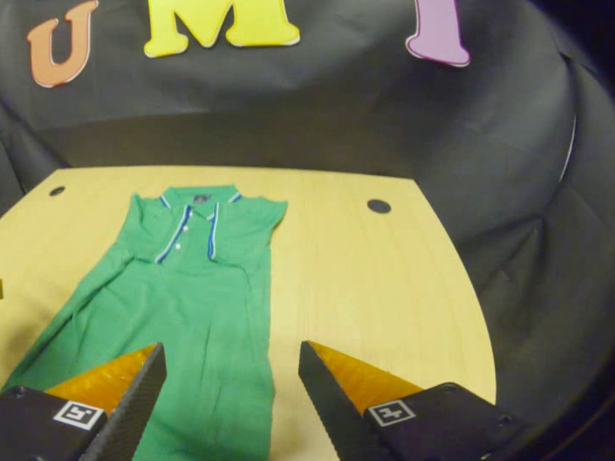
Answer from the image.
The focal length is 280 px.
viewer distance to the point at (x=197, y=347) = 11.3 in.
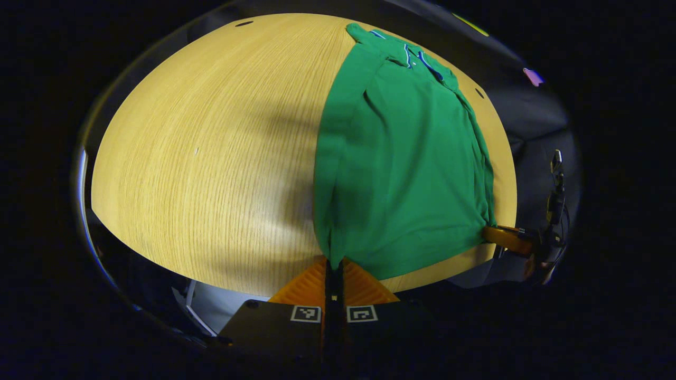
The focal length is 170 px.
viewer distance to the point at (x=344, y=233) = 7.2 in.
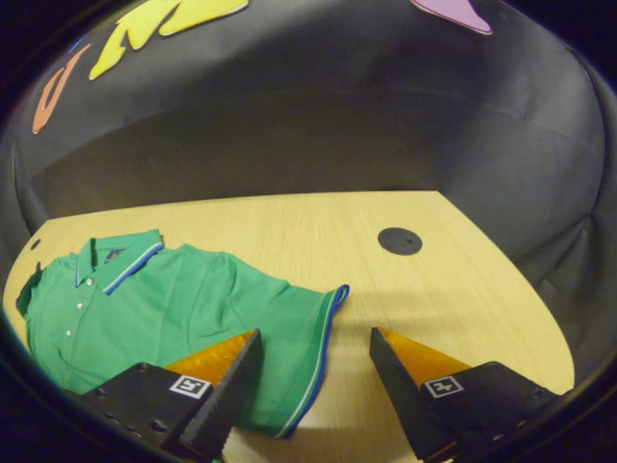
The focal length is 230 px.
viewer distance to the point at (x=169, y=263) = 8.7 in.
